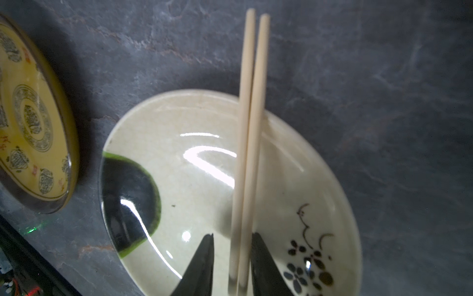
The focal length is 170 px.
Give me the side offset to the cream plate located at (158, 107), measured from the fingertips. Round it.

4cm left

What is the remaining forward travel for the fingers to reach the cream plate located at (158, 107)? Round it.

2cm

